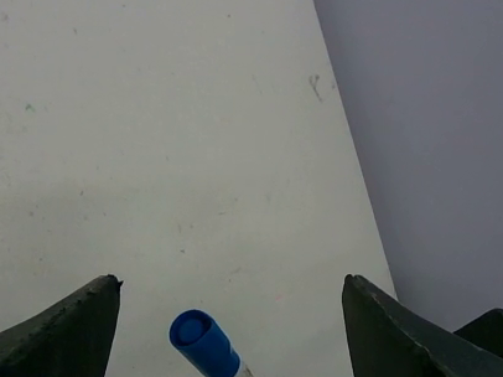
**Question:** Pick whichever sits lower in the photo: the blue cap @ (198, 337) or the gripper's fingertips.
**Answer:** the blue cap @ (198, 337)

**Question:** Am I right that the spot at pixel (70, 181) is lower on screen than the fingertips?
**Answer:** no

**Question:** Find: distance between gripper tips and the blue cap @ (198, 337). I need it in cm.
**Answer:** 2.8

